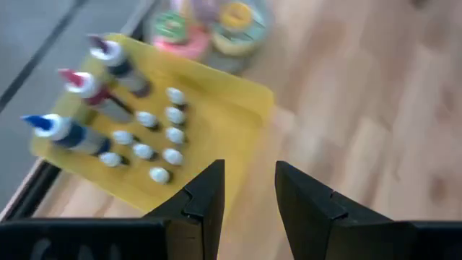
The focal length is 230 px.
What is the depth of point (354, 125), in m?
0.318
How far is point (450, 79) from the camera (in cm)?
32.6
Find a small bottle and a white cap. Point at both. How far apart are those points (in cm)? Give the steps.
Small bottle: at (76, 137), depth ≈ 27.2 cm
White cap: at (159, 174), depth ≈ 28.3 cm
Offset in the image plane ≈ 10.5 cm
Depth offset = 28.3 - 27.2 = 1.1 cm
Total distance = √(offset in the image plane² + depth offset²) = √(10.5² + 1.1²) = 10.6 cm
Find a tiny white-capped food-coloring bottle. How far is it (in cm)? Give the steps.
Pixel: (172, 155)
Opposite edges: (163, 151), (182, 161)
Size in pixels = √((182 - 163)² + (161 - 151)²) = 21 px
Actual size ≈ 2.7 cm
Depth = focal length × actual size / size in pixels = 230 × 2.7 / 21 = 29.6 cm
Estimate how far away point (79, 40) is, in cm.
148.9
